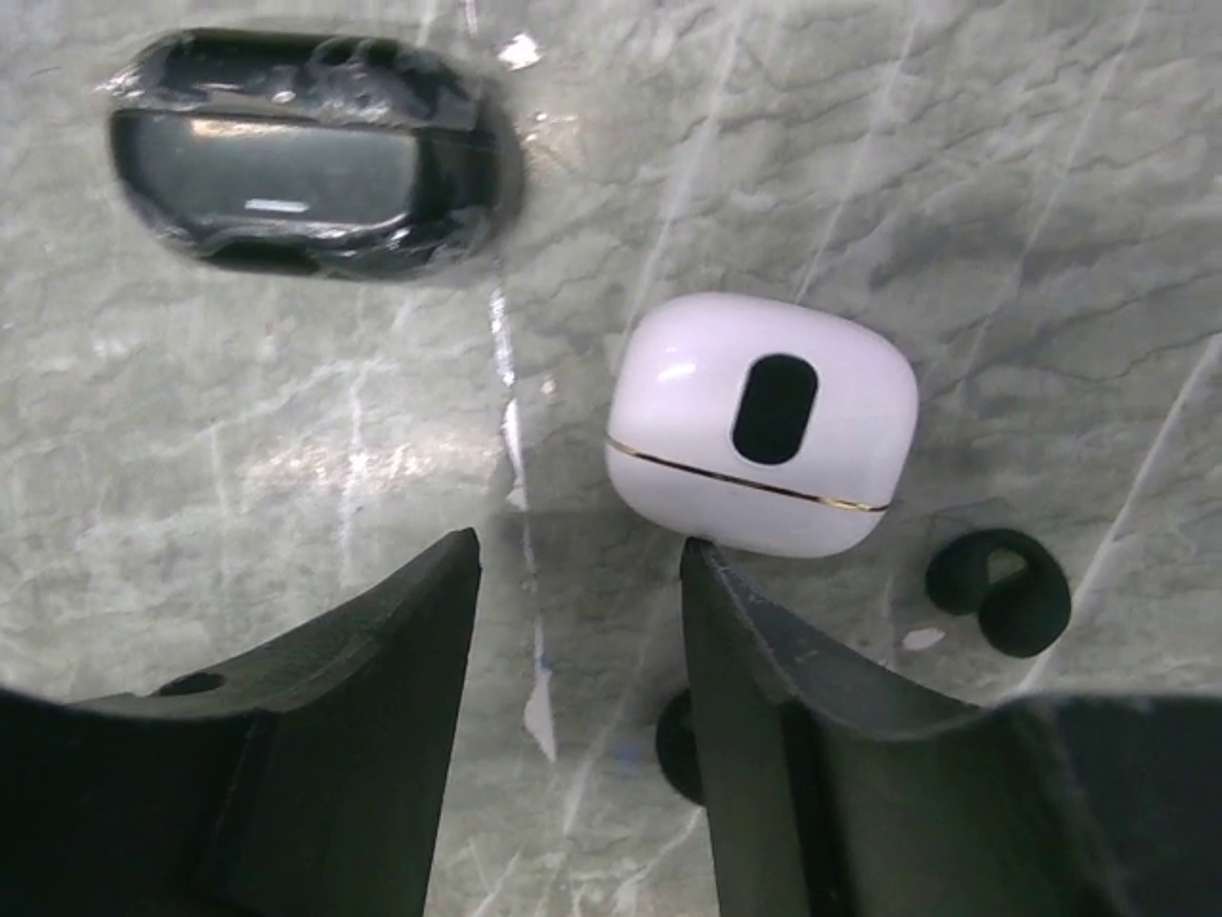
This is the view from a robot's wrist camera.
- the white charging case @ (760,428) physical width (meters): 0.05
- est. distance the white charging case @ (760,428) to the small black case @ (298,153) (meters): 0.09
- true width of the small black case @ (298,153) (meters): 0.04
- the small black case @ (298,153) size along longest axis (meters): 0.07
